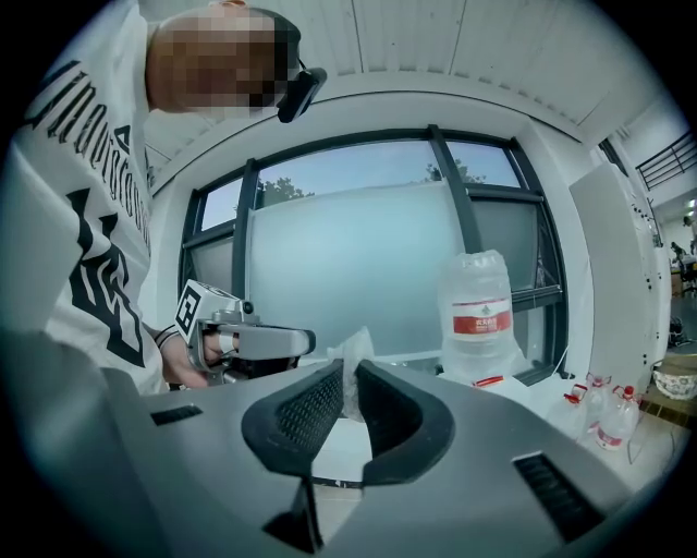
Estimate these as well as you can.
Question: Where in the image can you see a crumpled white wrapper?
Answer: (352, 352)

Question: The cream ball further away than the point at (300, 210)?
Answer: I'd need a view that shows the cream ball, and this one doesn't.

